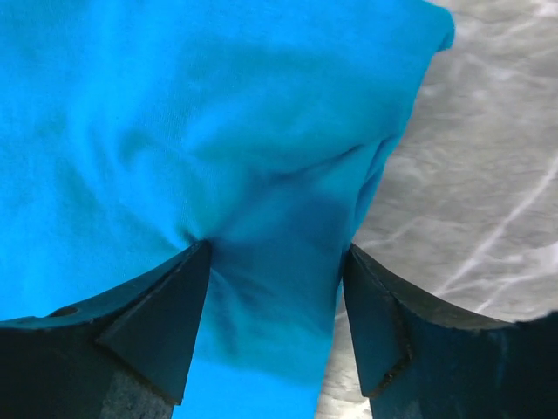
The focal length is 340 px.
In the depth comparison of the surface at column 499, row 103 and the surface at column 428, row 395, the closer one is the surface at column 428, row 395.
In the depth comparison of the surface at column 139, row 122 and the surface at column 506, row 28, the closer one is the surface at column 506, row 28.
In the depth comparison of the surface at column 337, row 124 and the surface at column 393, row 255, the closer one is the surface at column 337, row 124.
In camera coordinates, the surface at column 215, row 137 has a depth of 0.132 meters.
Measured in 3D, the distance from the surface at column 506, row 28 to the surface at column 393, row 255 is 0.091 meters.
